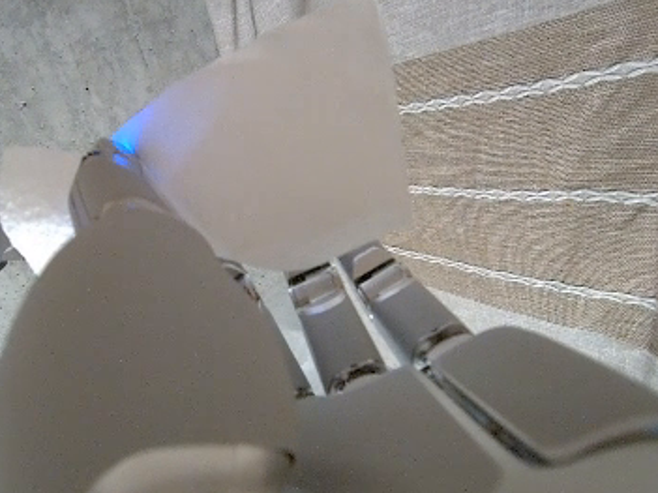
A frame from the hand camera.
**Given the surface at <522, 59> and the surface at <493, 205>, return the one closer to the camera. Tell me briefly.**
The surface at <522, 59> is closer to the camera.

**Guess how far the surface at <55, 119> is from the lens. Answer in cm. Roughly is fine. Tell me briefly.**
That's 66 cm.

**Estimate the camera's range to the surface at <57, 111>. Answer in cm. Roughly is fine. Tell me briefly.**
Approximately 66 cm.

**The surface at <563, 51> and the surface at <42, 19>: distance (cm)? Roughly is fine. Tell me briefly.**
About 72 cm, straight-line.

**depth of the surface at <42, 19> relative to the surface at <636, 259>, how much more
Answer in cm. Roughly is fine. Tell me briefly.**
It's 14 cm deeper.

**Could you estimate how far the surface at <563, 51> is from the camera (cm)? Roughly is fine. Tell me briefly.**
About 46 cm from the camera.

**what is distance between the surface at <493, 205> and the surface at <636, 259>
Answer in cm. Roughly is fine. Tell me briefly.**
My estimate is 14 cm.

